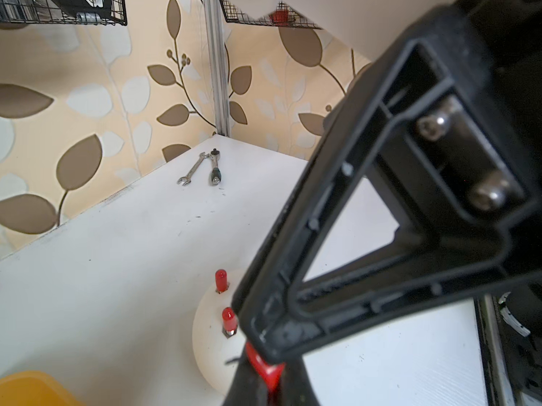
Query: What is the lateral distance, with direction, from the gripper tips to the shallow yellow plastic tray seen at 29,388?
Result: 23.5 centimetres left
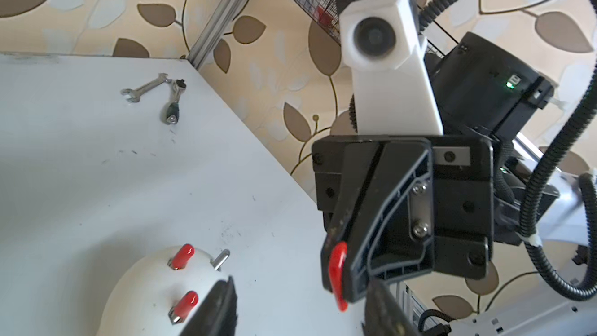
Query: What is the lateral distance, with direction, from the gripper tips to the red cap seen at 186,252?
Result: 10.2 centimetres left
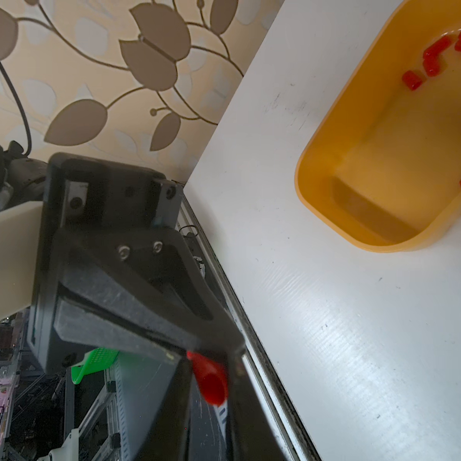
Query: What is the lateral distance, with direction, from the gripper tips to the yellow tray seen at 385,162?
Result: 21.0 centimetres right
